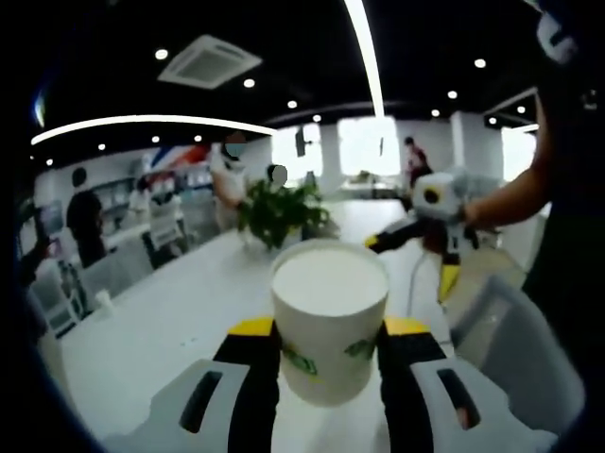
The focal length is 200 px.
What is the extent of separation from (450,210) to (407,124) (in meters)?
5.105

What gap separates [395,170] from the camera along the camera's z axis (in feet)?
15.081

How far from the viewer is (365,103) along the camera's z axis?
380.6 centimetres

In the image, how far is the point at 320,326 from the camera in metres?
0.072

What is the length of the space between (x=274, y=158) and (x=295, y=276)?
601.3 cm

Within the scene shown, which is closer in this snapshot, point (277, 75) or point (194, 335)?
point (194, 335)

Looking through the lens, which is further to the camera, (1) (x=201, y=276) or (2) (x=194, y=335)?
(1) (x=201, y=276)

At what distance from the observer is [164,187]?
145.78 inches

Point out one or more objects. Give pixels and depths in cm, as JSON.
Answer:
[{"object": "potted plant", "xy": [277, 213], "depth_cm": 73.2}]

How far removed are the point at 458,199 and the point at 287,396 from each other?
0.428 m

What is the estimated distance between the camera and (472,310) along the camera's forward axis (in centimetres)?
33.4

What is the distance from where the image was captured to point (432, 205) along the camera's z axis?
0.261 m

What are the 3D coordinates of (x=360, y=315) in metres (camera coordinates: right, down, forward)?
(0.015, 0.033, 0.073)

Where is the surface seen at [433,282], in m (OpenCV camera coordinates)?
(0.346, 0.159, 0.553)

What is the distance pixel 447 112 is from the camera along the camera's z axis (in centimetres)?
366.0

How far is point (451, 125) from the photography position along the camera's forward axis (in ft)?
11.986

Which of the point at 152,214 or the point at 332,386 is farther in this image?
the point at 152,214

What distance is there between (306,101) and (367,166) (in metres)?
2.215
